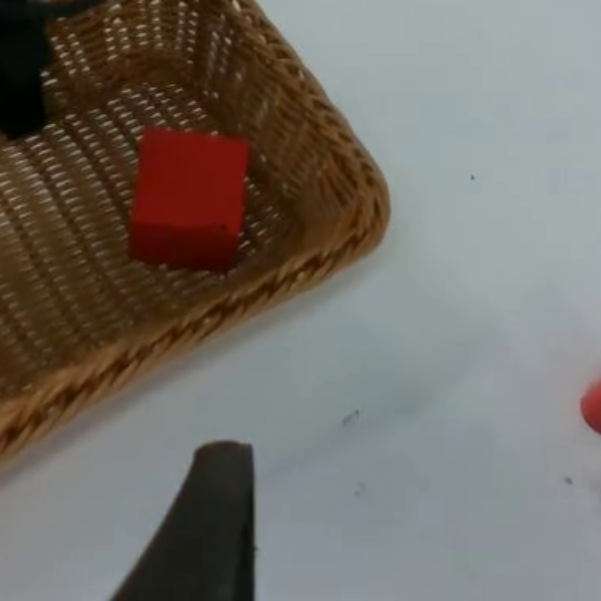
The width of the block seen at (188, 188) is 55 mm.
The block seen at (188, 188) sits 485 mm from the camera.
